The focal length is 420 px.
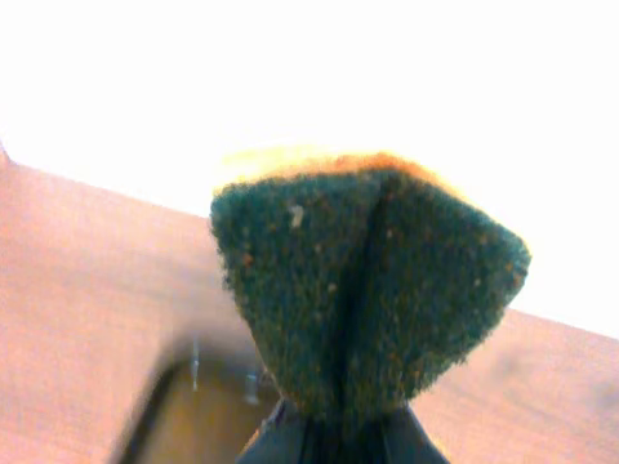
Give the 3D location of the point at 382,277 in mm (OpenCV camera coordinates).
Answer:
(12, 7, 65)

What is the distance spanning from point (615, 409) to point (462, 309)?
0.518 m

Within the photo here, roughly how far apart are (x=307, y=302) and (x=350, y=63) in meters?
0.307

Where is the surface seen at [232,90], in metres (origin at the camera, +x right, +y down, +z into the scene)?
(-0.067, -0.126, 0.378)

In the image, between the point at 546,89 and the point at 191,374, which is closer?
the point at 546,89

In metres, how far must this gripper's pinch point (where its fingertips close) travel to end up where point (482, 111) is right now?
0.301

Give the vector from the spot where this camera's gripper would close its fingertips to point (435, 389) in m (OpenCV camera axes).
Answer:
(0.123, 0.128, 0.324)

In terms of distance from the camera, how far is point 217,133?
1.368ft

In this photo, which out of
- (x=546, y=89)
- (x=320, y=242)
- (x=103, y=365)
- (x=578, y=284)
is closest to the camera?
(x=320, y=242)

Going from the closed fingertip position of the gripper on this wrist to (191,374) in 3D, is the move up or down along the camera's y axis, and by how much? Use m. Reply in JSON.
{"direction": "down", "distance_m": 0.097}

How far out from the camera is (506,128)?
33.4cm

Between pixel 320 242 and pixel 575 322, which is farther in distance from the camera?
pixel 575 322

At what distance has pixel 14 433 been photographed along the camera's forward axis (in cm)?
34.3

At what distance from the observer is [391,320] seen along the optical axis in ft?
0.211

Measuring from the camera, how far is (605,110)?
300mm

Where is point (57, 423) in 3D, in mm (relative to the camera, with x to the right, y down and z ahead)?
(-203, 155, 352)

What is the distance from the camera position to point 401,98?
34.2 cm

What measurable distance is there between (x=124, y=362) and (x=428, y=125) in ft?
1.131

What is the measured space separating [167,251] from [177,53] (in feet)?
0.709

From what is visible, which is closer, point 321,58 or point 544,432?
point 321,58

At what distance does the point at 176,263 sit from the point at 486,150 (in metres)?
0.341

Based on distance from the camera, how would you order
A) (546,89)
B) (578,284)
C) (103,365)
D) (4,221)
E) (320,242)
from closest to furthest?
1. (320,242)
2. (546,89)
3. (103,365)
4. (578,284)
5. (4,221)

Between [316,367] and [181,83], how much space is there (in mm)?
372

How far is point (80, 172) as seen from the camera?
517 mm

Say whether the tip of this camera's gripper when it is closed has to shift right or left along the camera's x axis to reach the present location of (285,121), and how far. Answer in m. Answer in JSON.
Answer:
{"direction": "left", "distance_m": 0.028}

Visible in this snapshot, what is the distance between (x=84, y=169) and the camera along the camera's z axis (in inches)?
20.09

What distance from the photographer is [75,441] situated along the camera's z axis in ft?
1.132
